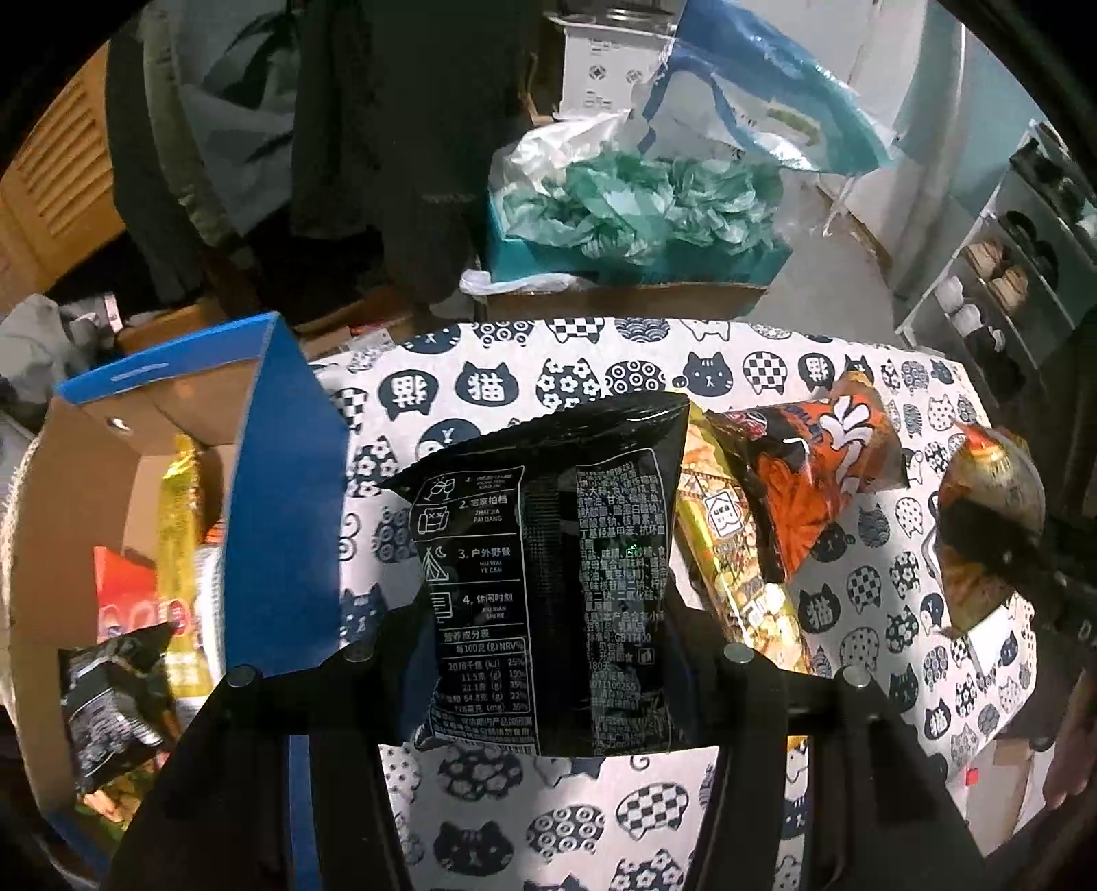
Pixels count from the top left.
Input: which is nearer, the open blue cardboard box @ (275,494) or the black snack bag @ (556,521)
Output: The black snack bag
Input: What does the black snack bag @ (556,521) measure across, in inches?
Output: Roughly 2.2 in
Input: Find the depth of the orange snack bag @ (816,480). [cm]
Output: Roughly 19.1 cm
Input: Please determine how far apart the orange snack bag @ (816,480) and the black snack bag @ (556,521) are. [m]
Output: Roughly 0.172 m
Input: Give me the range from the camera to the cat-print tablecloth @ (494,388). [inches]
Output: Roughly 10.1 in
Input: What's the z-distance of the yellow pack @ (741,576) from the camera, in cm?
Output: Roughly 20.1 cm
